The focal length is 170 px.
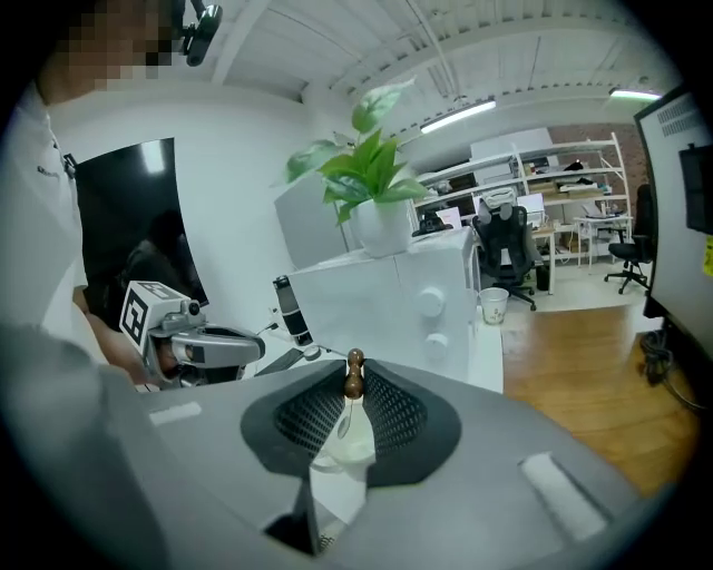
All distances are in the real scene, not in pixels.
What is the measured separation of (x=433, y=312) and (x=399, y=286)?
0.066 m

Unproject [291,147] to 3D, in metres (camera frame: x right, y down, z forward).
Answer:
(-0.569, -1.160, 1.174)

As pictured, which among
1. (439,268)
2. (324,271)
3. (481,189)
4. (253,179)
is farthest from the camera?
(481,189)

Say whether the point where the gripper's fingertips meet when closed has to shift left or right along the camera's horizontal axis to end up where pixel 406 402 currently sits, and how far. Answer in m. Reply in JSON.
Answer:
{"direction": "right", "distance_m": 0.028}

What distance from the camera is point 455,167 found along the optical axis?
7.723 feet

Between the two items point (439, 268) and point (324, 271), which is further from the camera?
point (324, 271)

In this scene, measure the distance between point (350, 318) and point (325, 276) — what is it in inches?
4.29

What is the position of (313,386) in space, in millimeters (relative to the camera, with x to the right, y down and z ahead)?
(-20, 49, 69)

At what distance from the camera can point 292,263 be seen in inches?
46.27

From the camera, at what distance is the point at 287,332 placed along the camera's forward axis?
648 millimetres

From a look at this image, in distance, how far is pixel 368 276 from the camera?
294 millimetres

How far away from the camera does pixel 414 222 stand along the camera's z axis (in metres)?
2.832

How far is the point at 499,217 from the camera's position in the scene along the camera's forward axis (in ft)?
3.797

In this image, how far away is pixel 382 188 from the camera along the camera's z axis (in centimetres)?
24.7

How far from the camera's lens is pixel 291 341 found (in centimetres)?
61.8

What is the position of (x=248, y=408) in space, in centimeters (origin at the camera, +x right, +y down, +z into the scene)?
(-3.7, 4.3, 4.4)

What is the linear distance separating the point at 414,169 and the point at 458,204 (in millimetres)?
1315

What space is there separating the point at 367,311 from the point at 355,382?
229 mm

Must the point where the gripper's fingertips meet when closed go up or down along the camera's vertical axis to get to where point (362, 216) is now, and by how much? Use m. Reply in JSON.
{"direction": "up", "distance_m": 0.149}

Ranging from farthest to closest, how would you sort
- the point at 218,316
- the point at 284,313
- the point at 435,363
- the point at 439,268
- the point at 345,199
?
1. the point at 218,316
2. the point at 284,313
3. the point at 435,363
4. the point at 345,199
5. the point at 439,268

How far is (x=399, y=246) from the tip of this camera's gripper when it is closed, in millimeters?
194

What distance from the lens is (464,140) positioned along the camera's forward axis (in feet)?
8.292

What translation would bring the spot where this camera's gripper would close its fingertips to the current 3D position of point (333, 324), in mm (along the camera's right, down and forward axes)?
(-53, 57, 313)

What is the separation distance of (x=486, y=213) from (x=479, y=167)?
2.095 metres

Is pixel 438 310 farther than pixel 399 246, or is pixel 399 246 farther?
pixel 399 246

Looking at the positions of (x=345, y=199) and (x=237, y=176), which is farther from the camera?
(x=237, y=176)

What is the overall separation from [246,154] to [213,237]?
66.9cm
